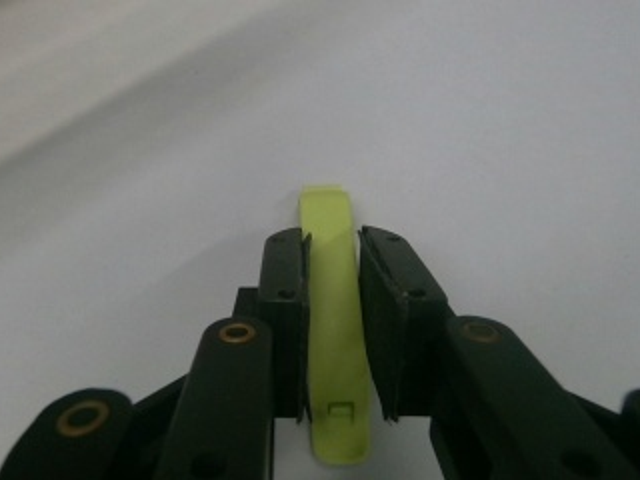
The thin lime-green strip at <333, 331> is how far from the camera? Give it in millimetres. Roughly 86 millimetres from the viewpoint.
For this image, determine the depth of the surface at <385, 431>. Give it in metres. Depth: 0.097 metres.
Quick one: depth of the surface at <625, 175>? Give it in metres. About 0.130 metres.
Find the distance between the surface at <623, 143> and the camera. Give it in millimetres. Its depth is about 134 millimetres.
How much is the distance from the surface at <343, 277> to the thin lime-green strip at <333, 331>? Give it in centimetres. Straight line: 1.1 centimetres.
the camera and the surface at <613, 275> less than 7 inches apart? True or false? true
